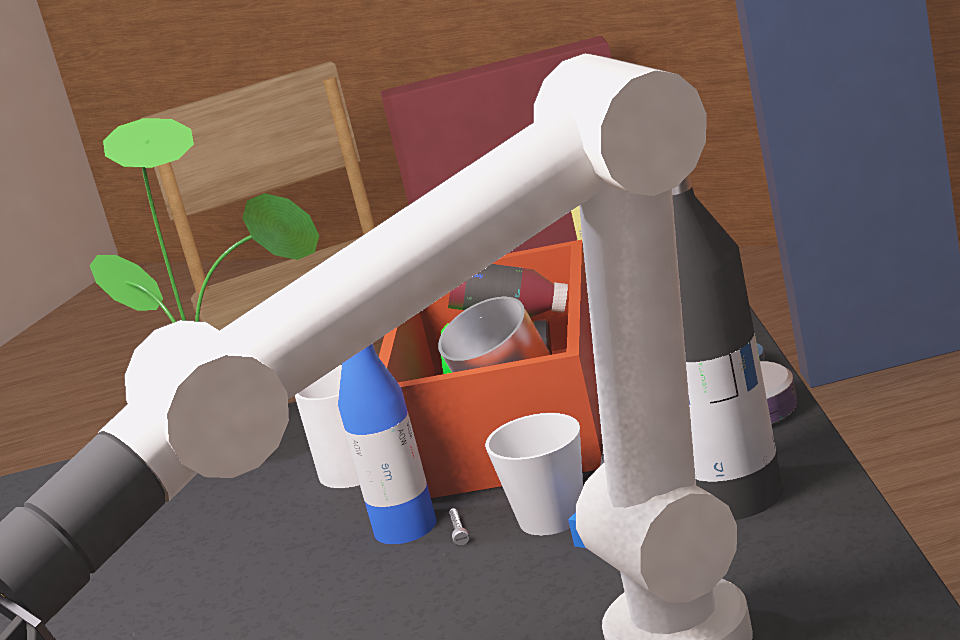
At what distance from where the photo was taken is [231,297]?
385.7cm

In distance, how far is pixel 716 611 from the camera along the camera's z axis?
142.8cm

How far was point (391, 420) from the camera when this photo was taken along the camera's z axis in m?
1.673

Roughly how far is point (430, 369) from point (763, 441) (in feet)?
1.683

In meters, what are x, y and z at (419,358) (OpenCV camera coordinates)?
(-0.064, 0.041, 1.965)

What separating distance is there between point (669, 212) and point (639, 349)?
0.331 feet

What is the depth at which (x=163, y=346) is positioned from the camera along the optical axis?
1277 millimetres

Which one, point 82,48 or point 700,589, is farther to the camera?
point 82,48

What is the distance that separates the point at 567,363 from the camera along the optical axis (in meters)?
1.714

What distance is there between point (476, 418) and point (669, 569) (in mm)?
407

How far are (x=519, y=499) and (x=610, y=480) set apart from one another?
27.6 centimetres

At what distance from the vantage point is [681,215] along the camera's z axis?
153.6 cm

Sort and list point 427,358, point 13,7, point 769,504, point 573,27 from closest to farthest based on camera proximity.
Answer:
point 769,504 < point 427,358 < point 573,27 < point 13,7

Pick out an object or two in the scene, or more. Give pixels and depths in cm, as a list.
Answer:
- bottle (723,365): 156.3 cm

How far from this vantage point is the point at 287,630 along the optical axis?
161.7 centimetres

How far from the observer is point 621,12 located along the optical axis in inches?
180.78

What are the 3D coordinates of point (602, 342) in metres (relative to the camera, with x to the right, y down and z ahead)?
(0.089, 0.016, 1.347)

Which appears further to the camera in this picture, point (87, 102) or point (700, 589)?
point (87, 102)
